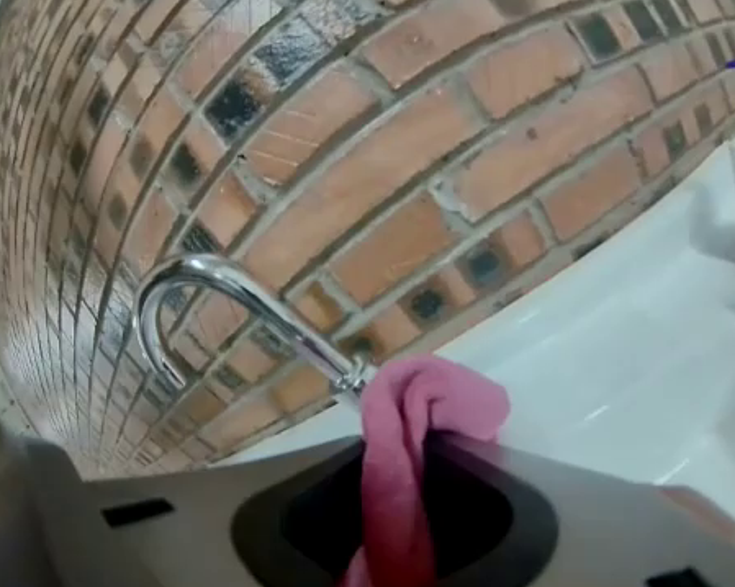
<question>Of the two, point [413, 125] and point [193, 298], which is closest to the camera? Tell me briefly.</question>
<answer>Point [413, 125], it seems.</answer>
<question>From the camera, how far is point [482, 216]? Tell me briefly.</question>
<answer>0.187 meters.</answer>
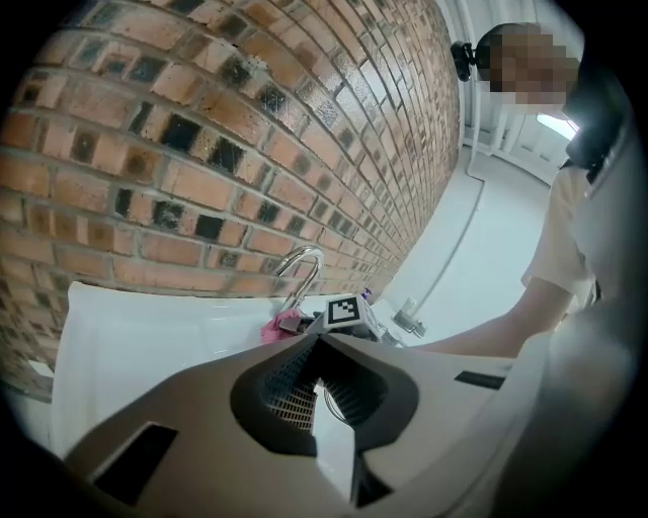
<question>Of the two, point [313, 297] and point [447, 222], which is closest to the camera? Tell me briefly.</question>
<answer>Point [313, 297], it seems.</answer>
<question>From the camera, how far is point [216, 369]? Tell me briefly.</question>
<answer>0.053 meters.</answer>
